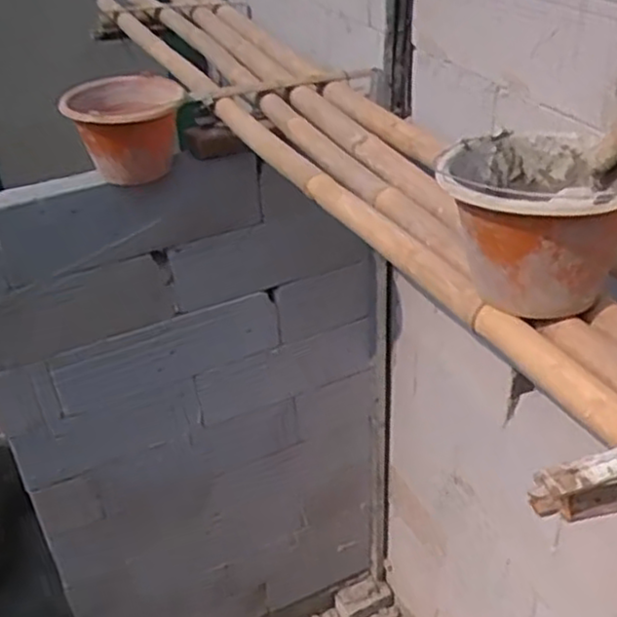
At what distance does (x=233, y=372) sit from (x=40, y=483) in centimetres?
64.9

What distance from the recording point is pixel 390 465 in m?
2.859

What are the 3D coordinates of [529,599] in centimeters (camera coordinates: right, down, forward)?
(60.9, 80.2, 206.1)

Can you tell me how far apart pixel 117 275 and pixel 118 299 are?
0.064 metres

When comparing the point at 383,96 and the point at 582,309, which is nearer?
the point at 582,309

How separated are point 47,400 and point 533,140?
151.3 cm

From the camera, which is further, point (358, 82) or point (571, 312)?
point (358, 82)

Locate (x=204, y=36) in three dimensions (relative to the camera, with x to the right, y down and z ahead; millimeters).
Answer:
(-380, -992, 2704)

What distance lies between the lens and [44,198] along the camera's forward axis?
5.717ft

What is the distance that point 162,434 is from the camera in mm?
2309

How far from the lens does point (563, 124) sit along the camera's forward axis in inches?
55.39

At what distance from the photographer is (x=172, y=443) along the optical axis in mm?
2350

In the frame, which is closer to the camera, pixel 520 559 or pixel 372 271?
pixel 520 559

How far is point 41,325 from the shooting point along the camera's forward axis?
6.310 feet

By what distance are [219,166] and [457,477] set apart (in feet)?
3.855

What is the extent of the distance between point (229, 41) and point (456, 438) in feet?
5.102

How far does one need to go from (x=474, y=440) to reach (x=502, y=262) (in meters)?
1.290

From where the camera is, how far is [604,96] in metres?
1.283

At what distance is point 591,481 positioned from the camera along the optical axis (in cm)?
69.8

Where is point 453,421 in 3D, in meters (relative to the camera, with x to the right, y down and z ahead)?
(0.425, 0.330, 2.181)

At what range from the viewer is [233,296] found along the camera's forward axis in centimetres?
211.1

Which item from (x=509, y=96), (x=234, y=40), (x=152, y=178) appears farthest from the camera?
(x=234, y=40)

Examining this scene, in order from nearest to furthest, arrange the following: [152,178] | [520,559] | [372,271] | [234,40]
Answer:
[152,178] < [520,559] < [372,271] < [234,40]
